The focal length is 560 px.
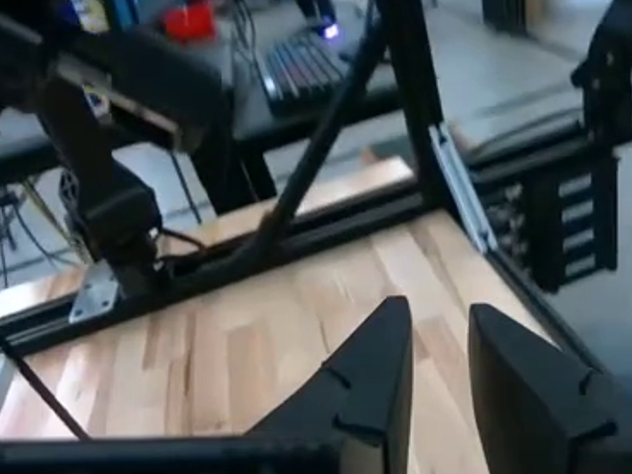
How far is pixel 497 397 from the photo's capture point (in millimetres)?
81

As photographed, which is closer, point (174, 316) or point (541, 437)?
point (541, 437)

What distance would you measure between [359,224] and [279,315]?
14.9 cm

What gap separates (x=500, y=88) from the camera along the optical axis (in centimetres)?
286.3

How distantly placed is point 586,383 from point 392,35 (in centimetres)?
51.0

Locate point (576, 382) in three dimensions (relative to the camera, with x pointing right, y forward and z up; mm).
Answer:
(34, 68, -19)

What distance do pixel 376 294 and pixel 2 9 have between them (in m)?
0.422

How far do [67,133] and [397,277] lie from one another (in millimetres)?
343

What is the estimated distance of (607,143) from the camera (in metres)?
0.639

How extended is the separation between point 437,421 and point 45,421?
37.1 cm

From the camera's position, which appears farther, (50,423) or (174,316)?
(174,316)

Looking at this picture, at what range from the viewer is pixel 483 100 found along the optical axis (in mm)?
2794

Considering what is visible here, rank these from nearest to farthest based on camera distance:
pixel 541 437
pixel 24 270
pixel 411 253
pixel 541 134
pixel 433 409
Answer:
pixel 541 437 → pixel 433 409 → pixel 411 253 → pixel 541 134 → pixel 24 270

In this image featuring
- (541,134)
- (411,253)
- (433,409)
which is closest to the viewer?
(433,409)

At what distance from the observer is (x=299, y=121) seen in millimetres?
885

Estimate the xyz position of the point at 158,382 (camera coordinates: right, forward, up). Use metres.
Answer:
(-0.146, 0.551, -0.137)

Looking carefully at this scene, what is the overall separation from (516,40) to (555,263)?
3.173 metres

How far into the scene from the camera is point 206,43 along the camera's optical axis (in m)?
1.159

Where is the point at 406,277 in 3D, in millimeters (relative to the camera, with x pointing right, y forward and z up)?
(94, 568, -41)

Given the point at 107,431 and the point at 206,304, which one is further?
the point at 206,304

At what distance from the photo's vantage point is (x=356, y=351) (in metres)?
0.082

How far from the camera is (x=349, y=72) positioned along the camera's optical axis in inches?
22.25

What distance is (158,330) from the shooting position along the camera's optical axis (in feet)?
2.042
